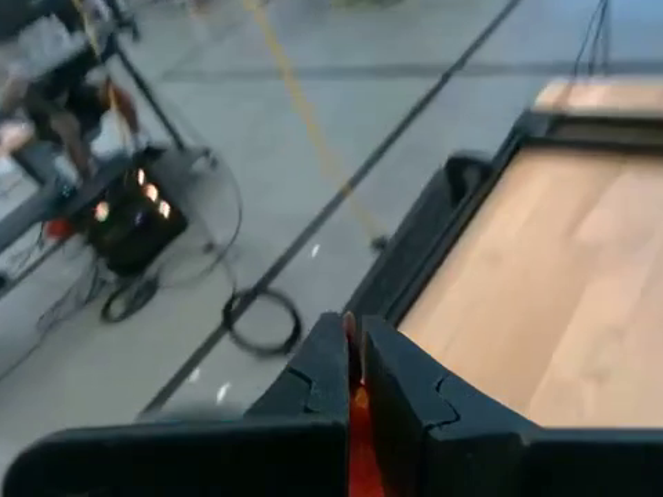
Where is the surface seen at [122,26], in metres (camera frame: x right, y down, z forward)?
(-1.090, -1.153, 2.274)

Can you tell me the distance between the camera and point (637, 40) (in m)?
2.252

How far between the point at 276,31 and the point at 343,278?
3.719 m

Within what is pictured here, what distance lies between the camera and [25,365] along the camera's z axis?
2143 millimetres

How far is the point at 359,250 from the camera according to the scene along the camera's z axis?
6.209 feet

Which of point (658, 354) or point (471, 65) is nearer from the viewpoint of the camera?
point (658, 354)

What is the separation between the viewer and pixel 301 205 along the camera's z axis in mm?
2280

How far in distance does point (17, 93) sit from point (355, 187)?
1722 millimetres

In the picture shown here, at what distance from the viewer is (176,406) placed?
1.636 metres

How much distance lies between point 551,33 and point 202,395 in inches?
103.93

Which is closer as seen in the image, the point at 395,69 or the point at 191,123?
the point at 395,69

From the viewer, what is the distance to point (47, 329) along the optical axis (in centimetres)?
229.1

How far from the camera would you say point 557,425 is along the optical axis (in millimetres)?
416

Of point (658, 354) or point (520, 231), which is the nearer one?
point (658, 354)

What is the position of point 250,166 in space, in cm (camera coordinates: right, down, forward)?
(-50.4, -50.9, 276.5)

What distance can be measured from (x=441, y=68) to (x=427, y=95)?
0.310 m

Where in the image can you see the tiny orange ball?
[357,416]

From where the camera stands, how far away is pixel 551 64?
236.2 centimetres
